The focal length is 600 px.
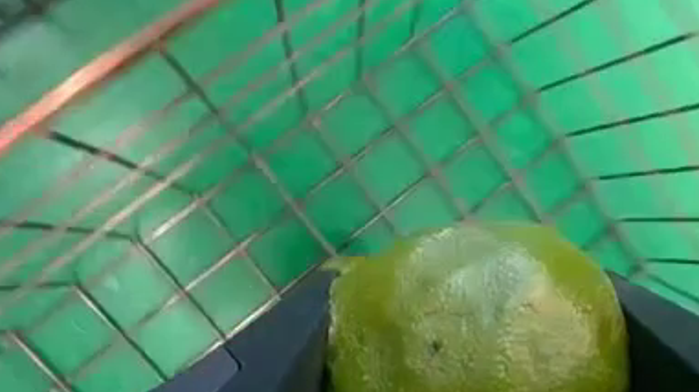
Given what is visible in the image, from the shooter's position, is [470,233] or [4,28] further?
[4,28]

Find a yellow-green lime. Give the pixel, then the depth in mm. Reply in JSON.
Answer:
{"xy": [477, 361], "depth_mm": 76}

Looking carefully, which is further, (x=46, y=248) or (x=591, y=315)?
(x=46, y=248)

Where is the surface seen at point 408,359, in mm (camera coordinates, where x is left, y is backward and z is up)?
(-8, -78, -22)

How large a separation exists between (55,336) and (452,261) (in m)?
0.22

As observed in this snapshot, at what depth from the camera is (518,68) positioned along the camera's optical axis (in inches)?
10.58

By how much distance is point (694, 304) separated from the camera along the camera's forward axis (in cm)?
28.7

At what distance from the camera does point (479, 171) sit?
269 millimetres

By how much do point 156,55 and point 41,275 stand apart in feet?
0.32

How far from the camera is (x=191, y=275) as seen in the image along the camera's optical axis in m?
0.26

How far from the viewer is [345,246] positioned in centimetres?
26.3

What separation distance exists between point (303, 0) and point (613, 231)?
0.590 ft

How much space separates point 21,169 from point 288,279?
112mm

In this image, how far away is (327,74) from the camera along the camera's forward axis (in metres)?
0.26

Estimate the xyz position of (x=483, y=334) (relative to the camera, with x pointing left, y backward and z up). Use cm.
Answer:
(-1.8, -7.7, -1.8)

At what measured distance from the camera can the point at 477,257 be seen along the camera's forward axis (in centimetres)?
8.2

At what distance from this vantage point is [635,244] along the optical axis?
0.923 ft
